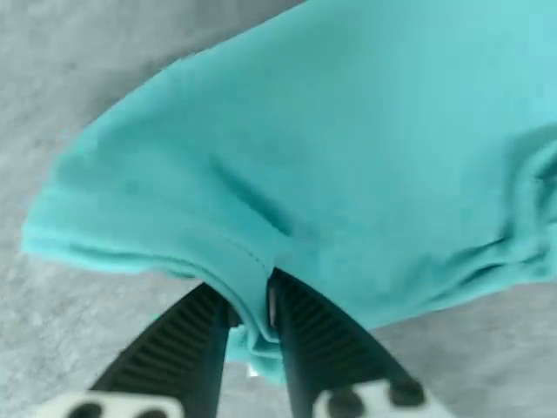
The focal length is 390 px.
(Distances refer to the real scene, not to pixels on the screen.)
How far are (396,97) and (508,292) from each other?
0.377 feet

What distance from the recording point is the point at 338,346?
0.09m

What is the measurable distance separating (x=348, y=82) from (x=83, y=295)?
0.16 metres

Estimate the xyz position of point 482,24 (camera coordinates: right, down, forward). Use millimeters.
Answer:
(72, -65, 139)

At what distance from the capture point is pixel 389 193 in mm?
161

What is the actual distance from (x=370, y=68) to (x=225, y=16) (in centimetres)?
5.9

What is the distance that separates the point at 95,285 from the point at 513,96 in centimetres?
19.8

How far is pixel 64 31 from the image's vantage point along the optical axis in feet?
0.51

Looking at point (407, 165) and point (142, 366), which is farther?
point (407, 165)

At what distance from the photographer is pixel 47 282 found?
0.627 ft

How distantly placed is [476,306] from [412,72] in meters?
0.12

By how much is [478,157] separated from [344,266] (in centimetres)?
7.0

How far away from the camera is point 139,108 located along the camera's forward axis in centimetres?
14.3

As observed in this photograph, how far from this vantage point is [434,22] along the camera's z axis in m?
0.14

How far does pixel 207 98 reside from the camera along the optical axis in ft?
0.48

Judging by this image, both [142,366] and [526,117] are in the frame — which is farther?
[526,117]

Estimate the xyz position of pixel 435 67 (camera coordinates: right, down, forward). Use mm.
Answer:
(58, -52, 144)

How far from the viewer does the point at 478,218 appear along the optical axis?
0.538ft

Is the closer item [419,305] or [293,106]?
[293,106]

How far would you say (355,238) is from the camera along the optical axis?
0.17 m

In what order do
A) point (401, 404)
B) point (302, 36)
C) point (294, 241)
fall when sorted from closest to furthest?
point (401, 404)
point (302, 36)
point (294, 241)

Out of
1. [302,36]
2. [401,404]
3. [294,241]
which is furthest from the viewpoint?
[294,241]

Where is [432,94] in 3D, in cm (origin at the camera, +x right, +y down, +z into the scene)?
(5.8, -4.3, 14.8)
